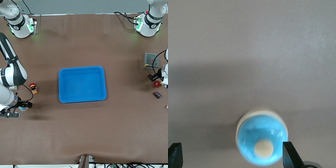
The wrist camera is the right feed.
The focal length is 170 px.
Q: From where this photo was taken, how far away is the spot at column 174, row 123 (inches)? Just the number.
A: 8.6
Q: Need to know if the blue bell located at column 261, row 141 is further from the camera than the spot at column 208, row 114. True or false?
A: false
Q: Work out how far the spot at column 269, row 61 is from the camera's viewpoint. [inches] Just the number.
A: 8.4
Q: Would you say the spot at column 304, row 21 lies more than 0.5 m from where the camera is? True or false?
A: false
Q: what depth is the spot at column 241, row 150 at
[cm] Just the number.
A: 19.4
